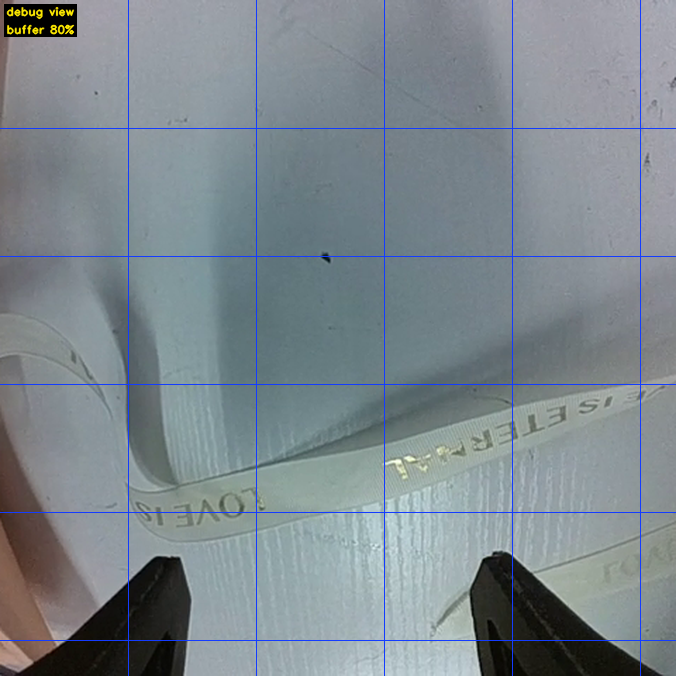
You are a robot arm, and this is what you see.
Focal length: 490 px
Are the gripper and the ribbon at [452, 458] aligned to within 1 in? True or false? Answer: False.
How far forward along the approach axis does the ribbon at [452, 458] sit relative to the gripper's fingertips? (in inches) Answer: That'd be 2.3 in.
